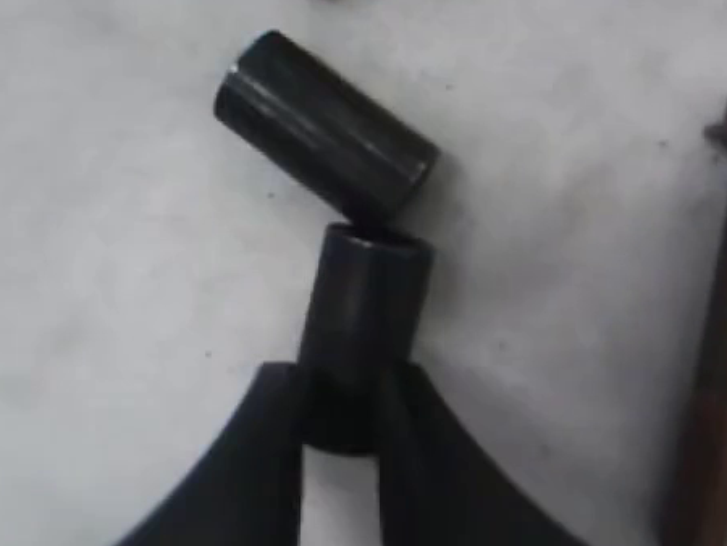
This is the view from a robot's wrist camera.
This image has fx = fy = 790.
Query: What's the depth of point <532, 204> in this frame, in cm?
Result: 12.6 cm.
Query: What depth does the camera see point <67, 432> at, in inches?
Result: 5.5 in.
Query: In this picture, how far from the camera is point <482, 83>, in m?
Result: 0.125 m.
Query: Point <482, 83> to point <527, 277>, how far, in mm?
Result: 32 mm.
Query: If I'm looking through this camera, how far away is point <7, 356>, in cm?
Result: 13.8 cm.
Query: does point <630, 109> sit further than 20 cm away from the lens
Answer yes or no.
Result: No.
